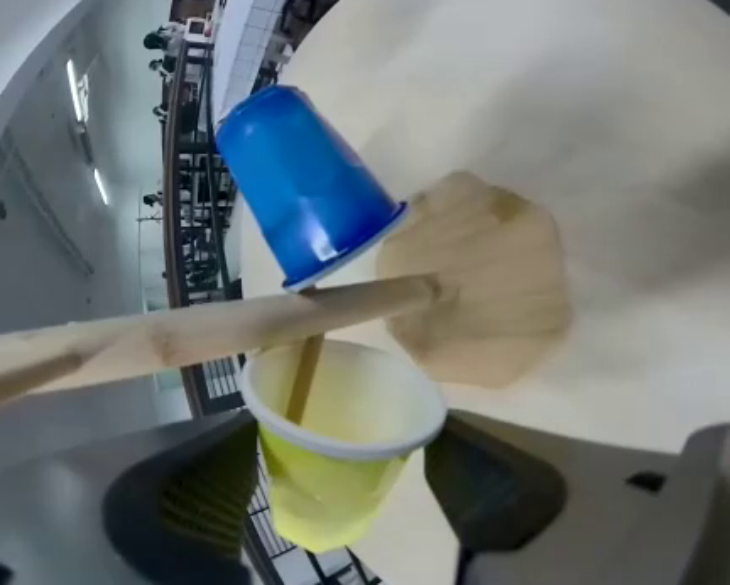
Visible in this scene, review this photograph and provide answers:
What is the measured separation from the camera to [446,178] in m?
0.193

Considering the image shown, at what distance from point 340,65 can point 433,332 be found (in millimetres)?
379

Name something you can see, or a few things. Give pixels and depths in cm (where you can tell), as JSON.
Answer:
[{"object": "yellow cup", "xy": [326, 457]}, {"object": "thin peg", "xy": [305, 379], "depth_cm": 10.7}, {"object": "blue cup", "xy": [296, 185]}, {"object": "trunk", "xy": [132, 345], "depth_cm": 7.3}]

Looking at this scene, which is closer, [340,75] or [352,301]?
[352,301]

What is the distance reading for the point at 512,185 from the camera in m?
0.153

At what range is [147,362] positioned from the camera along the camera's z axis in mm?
78

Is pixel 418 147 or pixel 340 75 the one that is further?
pixel 340 75

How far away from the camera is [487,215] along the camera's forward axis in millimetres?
166

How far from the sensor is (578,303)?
129mm

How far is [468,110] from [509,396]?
0.219 meters

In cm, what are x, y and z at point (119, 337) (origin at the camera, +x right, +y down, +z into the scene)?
(-9.1, 1.7, 7.1)

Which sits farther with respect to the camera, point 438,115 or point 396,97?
point 396,97

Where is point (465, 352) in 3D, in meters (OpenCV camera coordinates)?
(0.077, 0.046, 0.186)

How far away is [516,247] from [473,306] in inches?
1.96

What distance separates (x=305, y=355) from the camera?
109mm

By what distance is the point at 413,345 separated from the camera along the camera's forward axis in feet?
0.741

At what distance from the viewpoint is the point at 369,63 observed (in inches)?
9.67

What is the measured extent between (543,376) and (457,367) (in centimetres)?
6.5
